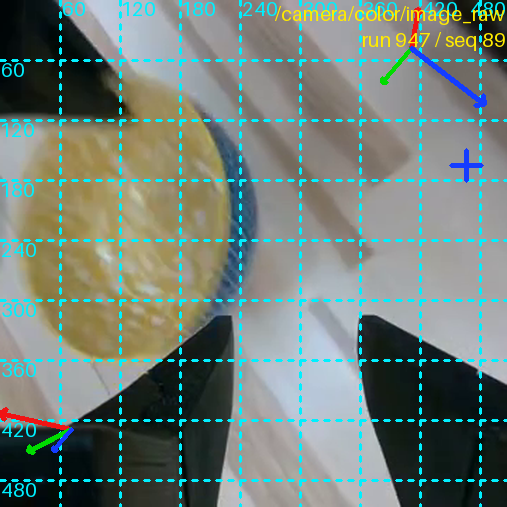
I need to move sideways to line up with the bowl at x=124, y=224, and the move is 0.076 metres to the left.
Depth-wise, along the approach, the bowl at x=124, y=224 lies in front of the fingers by 0.124 metres.
